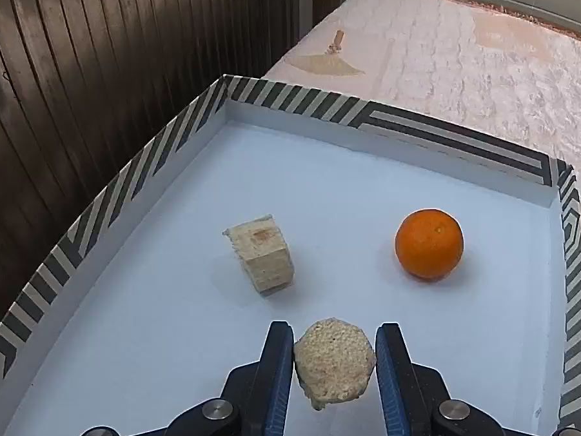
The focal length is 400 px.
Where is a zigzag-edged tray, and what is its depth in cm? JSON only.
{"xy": [389, 124], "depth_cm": 22.4}
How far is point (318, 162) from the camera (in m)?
0.235
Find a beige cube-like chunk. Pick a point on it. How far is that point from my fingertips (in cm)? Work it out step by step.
Where the fingertips would meet: pixel (330, 345), depth ≈ 13.1 cm
Beige cube-like chunk: pixel (264, 255), depth ≈ 15.8 cm
Ahead = object depth - fingertip depth = 15.8 - 13.1 = 2.7 cm
Right of the fingertips ≈ -2.7 cm
Down from the fingertips ≈ -3.0 cm
Straight-line distance = √(ahead² + right² + down²) = √(2.7² + (-2.7)² + (-3.0)²) = 4.9 cm
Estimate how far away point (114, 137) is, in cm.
33.7
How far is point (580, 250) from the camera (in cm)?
16.0
